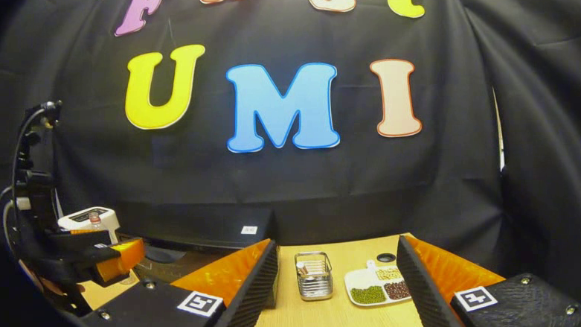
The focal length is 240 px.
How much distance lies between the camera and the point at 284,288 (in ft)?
1.583

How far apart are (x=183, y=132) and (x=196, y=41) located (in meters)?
0.339

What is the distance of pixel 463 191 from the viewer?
0.651m

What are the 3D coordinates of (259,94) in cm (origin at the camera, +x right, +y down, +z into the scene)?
(-9.7, -22.4, 67.4)

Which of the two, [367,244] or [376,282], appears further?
[367,244]

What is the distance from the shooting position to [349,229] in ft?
2.291

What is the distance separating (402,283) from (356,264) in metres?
0.156

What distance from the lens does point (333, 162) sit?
686 mm

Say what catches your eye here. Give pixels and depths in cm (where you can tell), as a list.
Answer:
- oven [204, 238]: 39.4 cm
- wire basket [314, 275]

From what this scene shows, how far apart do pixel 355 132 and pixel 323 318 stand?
55.8cm

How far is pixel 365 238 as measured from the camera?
699mm

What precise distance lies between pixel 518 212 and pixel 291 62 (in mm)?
957

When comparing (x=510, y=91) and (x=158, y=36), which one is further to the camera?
(x=158, y=36)

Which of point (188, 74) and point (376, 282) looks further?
point (188, 74)

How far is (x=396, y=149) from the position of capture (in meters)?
0.674

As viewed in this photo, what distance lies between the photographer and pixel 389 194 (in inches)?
27.00

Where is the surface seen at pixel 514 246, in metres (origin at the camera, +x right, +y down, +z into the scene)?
(0.769, 0.375, 0.521)

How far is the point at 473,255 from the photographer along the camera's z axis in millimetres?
628
